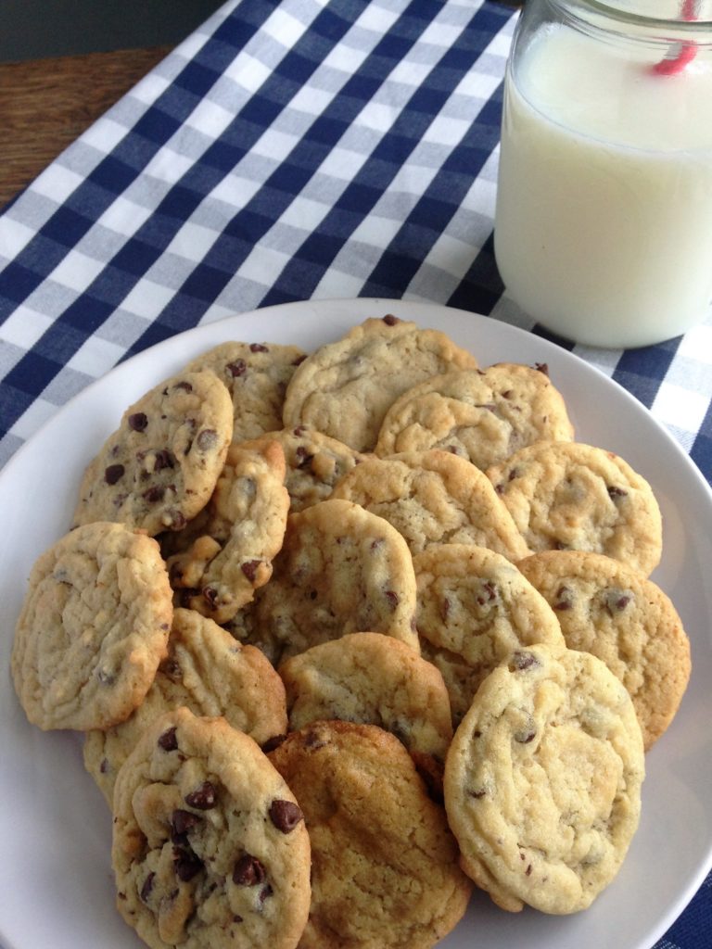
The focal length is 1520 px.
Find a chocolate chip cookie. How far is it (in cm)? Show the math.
Pixel: (545, 780)
Edges: (534, 905), (558, 651)
Size in the image = √((558 - 534)² + (905 - 651)²) = 255 px
Physical size ≈ 6.9 cm
Depth = focal length × physical size / size in the image = 1520 × 6.9 / 255 = 41.1 cm
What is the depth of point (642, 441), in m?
0.515
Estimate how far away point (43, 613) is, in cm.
46.5
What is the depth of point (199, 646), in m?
0.445
